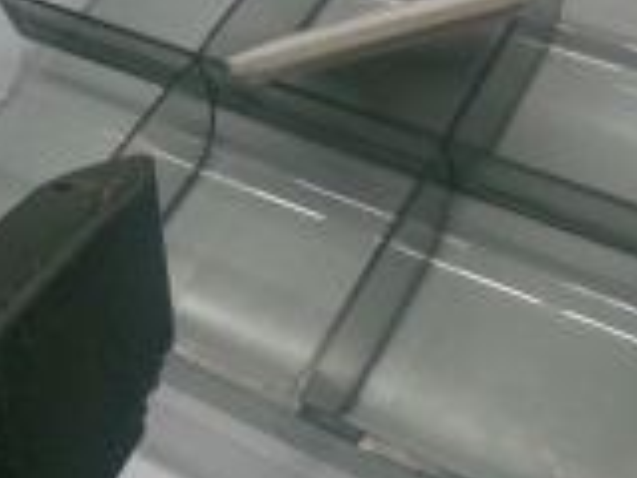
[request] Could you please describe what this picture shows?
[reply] The picture shows a close-up of a clear, smoky plastic organiser with dividers, a pale flat stick lying across the top, and a dark gripper finger at the left.
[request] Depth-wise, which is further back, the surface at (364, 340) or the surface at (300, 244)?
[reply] The surface at (300, 244).
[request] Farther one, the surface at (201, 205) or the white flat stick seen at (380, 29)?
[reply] The surface at (201, 205).
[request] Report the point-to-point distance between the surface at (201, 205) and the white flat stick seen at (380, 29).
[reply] Approx. 6.1 cm.
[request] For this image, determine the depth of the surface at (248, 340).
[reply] Approx. 17.9 cm.
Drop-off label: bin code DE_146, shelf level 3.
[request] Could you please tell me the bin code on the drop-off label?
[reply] The bin code is DE_146.
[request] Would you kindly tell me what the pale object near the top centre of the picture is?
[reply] It appears to be a flat, whitish stick.
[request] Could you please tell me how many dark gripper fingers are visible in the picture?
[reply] There is one dark gripper finger visible.
